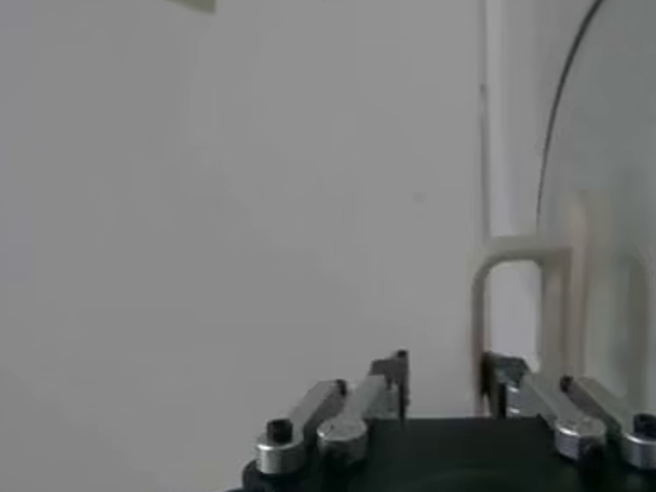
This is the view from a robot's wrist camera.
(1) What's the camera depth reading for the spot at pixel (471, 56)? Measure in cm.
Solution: 54.2
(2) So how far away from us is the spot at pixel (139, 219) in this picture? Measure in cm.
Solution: 61.9
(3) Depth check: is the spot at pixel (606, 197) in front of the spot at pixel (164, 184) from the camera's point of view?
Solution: Yes
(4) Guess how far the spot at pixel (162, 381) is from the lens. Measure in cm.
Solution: 65.7
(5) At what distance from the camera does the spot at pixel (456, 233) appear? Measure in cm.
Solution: 58.0
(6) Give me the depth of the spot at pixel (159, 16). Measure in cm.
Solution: 57.1
